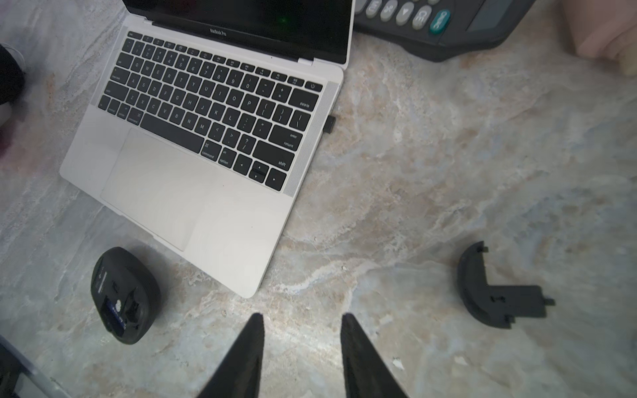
Q: Let me know the depth of the wireless mouse receiver at 124,288. Reply in plain English.
A: The camera is 0.210 metres from the wireless mouse receiver at 124,288.
Q: how far is the black calculator off the gripper line vertically in the hand cam
Reply in plain English.
A: Go 0.120 metres up.
Q: How far does the hand need to go straight ahead to be even with the black calculator? Reply in plain English.
A: About 0.147 metres, forward only.
Q: How far does the laptop sit from the gripper fingertips? Reply in plain English.
A: The laptop is 0.217 metres away.
Q: Could you tell me how far to the left or right the wireless mouse receiver at 124,288 is from the fingers? Reply in plain English.
A: Roughly 0.170 metres to the left for the wireless mouse receiver at 124,288.
Q: Can you see if the black calculator is left of the fingertips?
A: no
